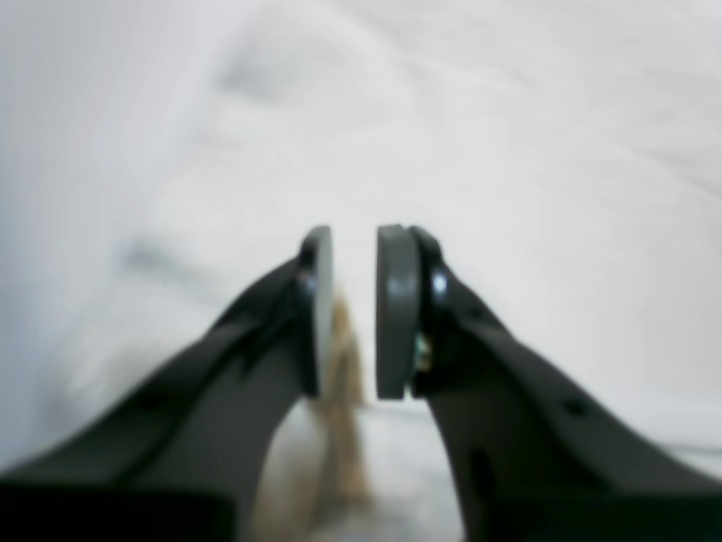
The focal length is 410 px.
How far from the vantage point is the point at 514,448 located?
0.213 ft

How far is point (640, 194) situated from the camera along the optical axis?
17.5 centimetres

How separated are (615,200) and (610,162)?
16 millimetres

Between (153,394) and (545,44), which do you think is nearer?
(153,394)

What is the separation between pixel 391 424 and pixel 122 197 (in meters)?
0.154

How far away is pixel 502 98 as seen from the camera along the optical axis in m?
0.172

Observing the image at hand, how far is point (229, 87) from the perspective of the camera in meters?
0.172

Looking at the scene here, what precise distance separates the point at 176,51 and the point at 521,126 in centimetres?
14.8

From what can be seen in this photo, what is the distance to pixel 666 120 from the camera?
173mm

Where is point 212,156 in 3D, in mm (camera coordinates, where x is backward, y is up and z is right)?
(-174, 49, -63)

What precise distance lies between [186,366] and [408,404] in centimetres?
13.1

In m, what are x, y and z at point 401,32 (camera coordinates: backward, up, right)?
(-0.170, 0.099, 0.017)

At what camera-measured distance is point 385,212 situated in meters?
0.175

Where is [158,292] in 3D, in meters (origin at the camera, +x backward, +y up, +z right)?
(-0.179, -0.009, -0.089)

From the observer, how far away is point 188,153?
17.4 centimetres

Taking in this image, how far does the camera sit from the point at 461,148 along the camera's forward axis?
0.173 meters

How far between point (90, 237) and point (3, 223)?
0.040 m

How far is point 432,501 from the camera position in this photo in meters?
0.185

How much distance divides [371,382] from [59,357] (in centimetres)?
14.0

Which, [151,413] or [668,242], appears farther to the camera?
[668,242]

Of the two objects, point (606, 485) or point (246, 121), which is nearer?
point (606, 485)
